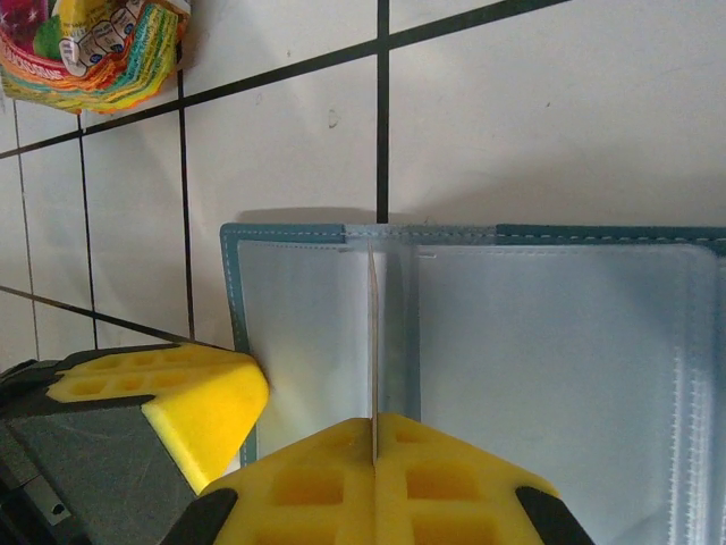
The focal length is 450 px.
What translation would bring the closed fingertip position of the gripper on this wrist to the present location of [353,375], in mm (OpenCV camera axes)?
(-5, -6, 38)

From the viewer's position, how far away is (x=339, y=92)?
13.1cm

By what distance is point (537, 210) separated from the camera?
101mm

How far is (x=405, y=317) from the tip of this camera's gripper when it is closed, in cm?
3.7

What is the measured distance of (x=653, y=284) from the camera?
0.287 ft

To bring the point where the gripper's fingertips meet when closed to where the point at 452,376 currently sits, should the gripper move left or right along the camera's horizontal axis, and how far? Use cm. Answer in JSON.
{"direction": "right", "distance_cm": 2.1}

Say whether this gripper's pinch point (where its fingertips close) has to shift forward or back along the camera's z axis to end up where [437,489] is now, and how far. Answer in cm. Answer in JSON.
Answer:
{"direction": "back", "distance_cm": 2.1}

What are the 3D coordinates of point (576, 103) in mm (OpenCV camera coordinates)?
(45, -37, 94)

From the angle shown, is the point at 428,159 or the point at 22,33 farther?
the point at 22,33

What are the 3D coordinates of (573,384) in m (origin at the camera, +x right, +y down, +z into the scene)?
(0.047, 0.024, 0.098)

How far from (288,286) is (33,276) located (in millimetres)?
261

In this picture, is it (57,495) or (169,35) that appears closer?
(57,495)

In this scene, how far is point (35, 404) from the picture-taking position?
0.414 ft

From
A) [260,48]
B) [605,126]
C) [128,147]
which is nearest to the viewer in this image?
[605,126]

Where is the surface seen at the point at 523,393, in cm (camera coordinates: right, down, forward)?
(3.8, 2.7, 10.5)

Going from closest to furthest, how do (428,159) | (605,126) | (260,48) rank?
(605,126) < (428,159) < (260,48)

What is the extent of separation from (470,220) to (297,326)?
0.065 metres

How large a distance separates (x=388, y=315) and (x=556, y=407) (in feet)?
0.152

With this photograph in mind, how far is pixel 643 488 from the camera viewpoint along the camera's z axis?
3.59 inches

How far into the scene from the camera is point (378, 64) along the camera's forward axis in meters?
0.122

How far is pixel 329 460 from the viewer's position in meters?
0.072

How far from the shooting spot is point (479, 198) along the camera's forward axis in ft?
0.356

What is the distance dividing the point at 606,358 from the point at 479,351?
1.09 inches

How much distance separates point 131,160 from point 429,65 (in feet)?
0.522

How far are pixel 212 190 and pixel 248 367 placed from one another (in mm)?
71

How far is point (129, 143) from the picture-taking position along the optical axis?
8.23 inches

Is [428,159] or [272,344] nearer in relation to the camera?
[428,159]
